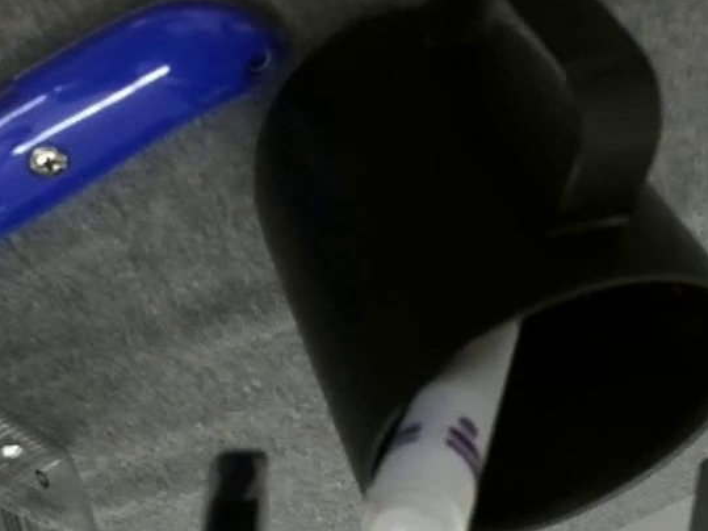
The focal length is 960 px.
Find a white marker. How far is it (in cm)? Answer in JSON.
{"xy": [422, 496], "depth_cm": 15.1}
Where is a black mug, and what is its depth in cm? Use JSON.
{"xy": [463, 213], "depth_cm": 18.5}
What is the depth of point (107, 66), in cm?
21.4
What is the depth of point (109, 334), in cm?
29.5
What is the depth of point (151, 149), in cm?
24.7
